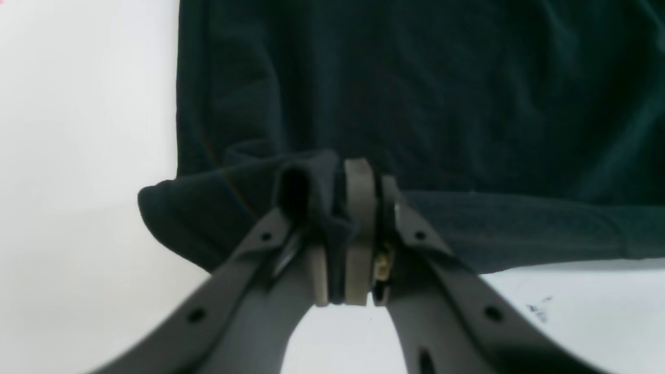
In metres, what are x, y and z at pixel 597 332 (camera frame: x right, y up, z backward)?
(0.174, -0.095, -0.207)

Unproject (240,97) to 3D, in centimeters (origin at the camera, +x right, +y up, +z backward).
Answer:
(-5.6, 5.4, -21.2)

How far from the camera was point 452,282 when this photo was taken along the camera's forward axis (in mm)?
67

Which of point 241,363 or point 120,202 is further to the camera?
point 120,202

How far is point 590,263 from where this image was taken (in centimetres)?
21.8

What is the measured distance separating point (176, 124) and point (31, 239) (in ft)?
0.392

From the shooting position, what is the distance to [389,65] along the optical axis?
22.3cm

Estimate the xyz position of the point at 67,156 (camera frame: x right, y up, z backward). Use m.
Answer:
(-0.179, 0.020, -0.238)

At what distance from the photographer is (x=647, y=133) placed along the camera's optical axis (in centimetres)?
20.6

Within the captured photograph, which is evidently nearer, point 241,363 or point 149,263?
point 241,363

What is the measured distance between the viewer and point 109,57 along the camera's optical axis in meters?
0.257

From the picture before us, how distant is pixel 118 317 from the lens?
209 mm

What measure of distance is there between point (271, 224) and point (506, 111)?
0.613 feet

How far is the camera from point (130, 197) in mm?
229

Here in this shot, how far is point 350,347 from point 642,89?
250mm

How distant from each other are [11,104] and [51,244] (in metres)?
0.110

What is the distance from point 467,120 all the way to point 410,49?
6.1 centimetres

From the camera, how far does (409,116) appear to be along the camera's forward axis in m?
0.213

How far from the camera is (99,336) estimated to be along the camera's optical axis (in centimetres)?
20.7

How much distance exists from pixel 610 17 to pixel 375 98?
0.179 meters

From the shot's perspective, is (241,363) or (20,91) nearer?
(241,363)
